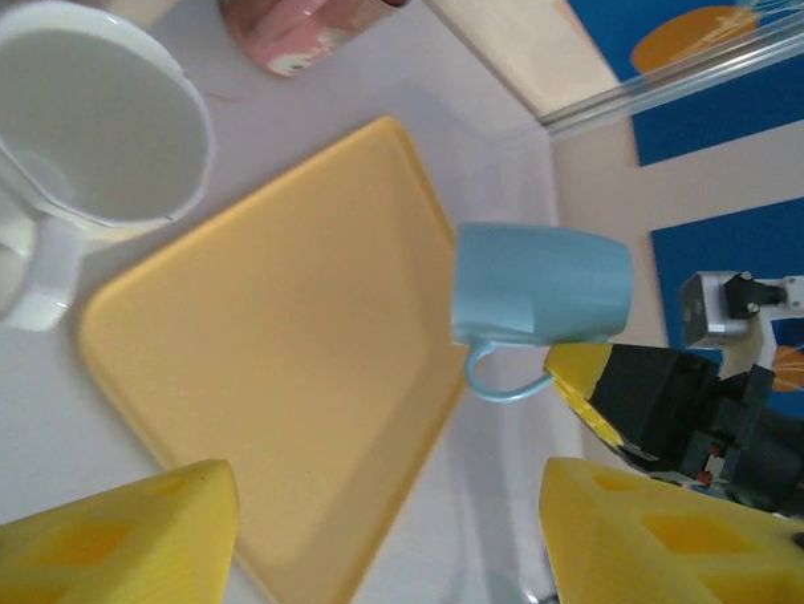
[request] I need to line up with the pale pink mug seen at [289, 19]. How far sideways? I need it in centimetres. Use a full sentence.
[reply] The sideways correction needed to align the end effector with the pale pink mug seen at [289, 19] is 6.6 cm to the left.
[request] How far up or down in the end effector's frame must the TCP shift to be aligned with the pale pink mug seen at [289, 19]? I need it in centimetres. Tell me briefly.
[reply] Move the gripper 8.5 cm up.
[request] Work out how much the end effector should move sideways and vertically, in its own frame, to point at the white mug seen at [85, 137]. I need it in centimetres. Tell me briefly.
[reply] Shift 14.1 cm to the left and 3.1 cm up.
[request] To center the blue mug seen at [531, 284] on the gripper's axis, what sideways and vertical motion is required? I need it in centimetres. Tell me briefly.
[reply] Shift 8.6 cm to the right and 5.9 cm down.
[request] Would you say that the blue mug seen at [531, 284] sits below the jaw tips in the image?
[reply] No.
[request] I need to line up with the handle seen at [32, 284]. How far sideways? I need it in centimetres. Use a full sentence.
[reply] The sideways correction needed to align the end effector with the handle seen at [32, 284] is 11.6 cm to the left.
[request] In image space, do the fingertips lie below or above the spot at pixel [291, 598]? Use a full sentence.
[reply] In the 2D image, the fingertips are above the spot at pixel [291, 598].
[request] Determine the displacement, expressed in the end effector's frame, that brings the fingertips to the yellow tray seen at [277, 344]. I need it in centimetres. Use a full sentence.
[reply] Move the gripper 7.5 cm to the left, 12.2 cm down and 24.5 cm forward.
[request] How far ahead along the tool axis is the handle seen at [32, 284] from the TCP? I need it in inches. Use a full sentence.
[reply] Along the tool axis, the handle seen at [32, 284] sits beyond the tool tip by 3.2 in.
